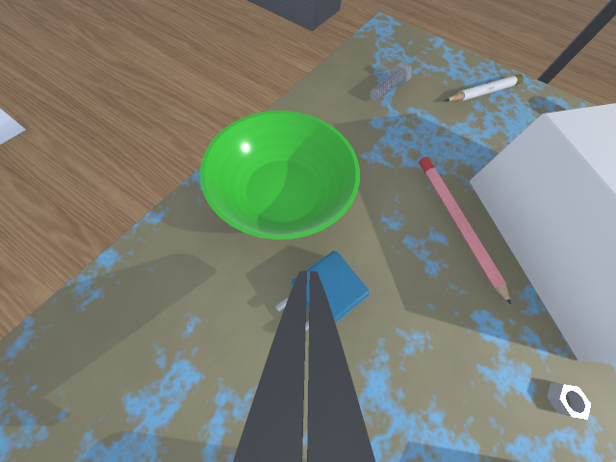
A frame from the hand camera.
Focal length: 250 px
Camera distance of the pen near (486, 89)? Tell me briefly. That's 10.4 in.
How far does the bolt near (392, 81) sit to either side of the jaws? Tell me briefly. It comes to 3.2 in right.
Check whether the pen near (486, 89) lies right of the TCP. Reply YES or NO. YES
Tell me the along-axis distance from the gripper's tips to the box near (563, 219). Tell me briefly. Approx. 1.5 in.
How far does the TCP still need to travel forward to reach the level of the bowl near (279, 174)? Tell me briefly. Around 3.8 in forward.
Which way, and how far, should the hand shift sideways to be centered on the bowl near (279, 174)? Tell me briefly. Maybe 1.0 in left.
